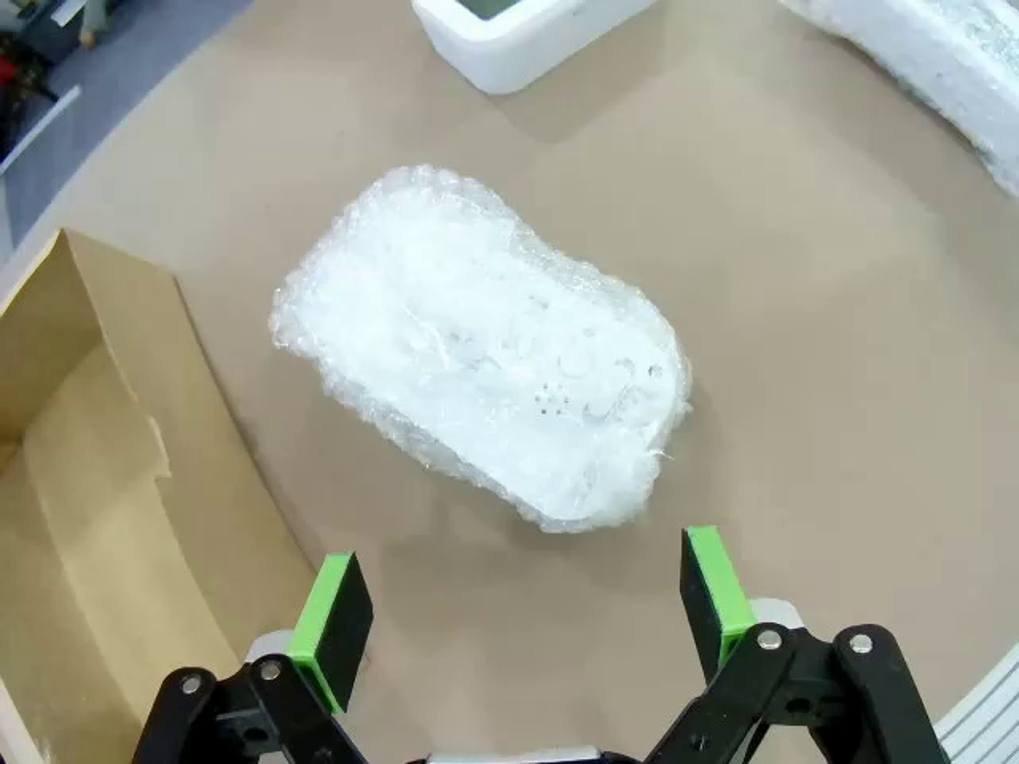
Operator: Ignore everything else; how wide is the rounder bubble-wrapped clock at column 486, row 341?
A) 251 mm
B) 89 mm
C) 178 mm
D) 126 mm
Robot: B
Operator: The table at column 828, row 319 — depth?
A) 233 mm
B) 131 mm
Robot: A
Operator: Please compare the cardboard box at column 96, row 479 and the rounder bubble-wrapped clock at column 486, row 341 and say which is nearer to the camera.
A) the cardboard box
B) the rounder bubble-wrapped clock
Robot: B
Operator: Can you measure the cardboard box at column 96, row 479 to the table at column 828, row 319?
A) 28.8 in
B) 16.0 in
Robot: B
